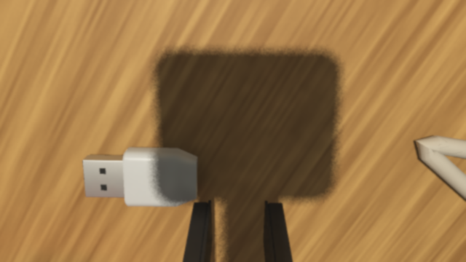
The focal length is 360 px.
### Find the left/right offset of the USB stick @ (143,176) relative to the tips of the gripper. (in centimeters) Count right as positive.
-2.8

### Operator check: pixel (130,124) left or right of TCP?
left

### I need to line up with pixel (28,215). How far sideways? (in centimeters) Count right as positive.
-6.7

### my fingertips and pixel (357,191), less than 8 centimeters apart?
Yes.

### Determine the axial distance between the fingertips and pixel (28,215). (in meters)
0.008

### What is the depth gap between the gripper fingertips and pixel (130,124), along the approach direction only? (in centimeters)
1.4

